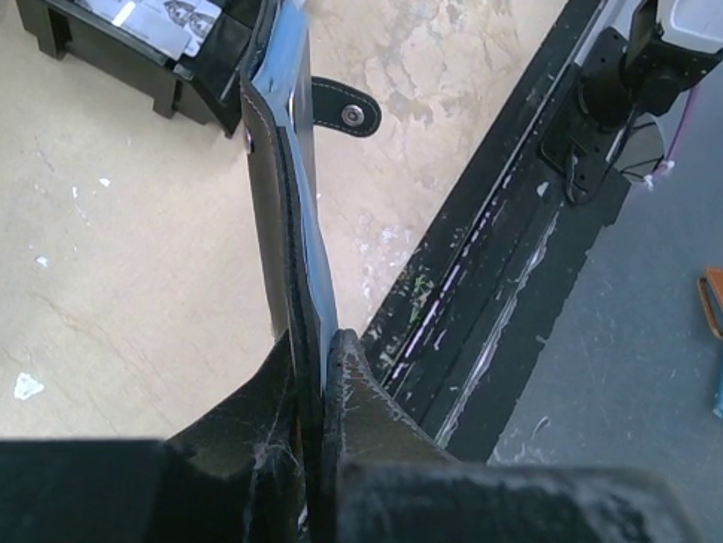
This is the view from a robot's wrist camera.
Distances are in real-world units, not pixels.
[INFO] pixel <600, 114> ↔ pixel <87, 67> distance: 47.7 centimetres
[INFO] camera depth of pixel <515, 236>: 54.9 centimetres
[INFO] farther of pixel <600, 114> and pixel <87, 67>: Pixel <600, 114>
